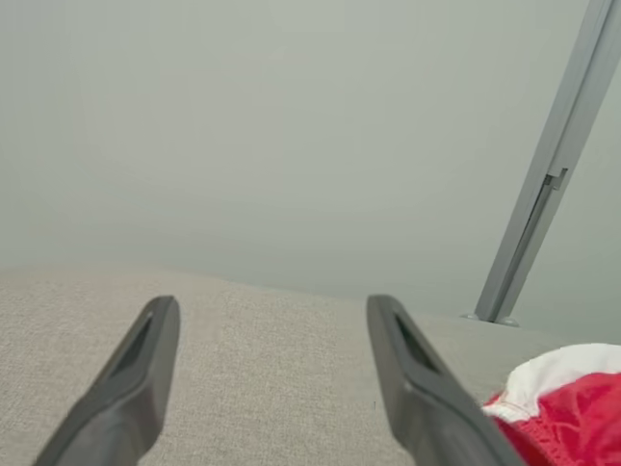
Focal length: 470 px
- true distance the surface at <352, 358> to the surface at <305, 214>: 14.2 inches
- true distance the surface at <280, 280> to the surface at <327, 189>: 6.5 inches
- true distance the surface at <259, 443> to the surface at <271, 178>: 18.2 inches
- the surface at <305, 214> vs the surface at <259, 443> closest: the surface at <259, 443>
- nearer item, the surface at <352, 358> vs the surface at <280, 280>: the surface at <352, 358>
